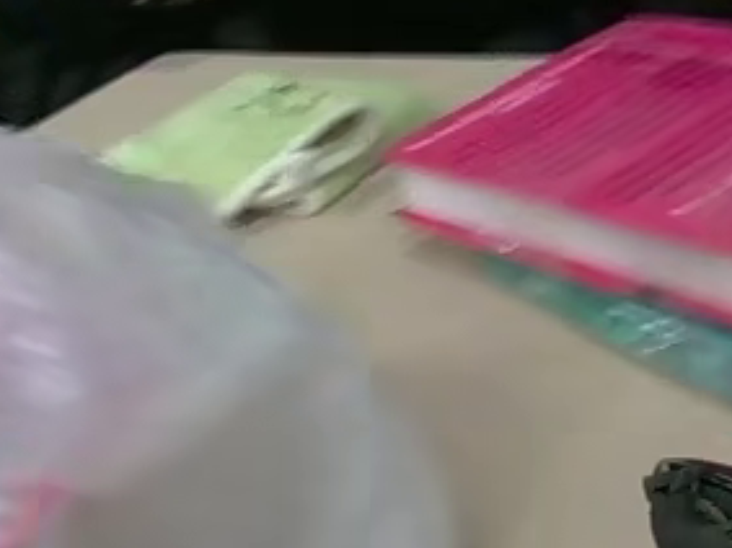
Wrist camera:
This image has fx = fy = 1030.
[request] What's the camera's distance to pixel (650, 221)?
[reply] Pixel (650, 221) sits about 34.2 cm away.
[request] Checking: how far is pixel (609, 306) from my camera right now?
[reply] Looks like 36.4 cm.
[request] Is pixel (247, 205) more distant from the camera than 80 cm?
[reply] no
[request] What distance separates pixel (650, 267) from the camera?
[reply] Roughly 34.6 cm.
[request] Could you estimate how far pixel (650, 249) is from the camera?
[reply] About 34.2 cm from the camera.
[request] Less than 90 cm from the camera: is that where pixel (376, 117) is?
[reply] yes
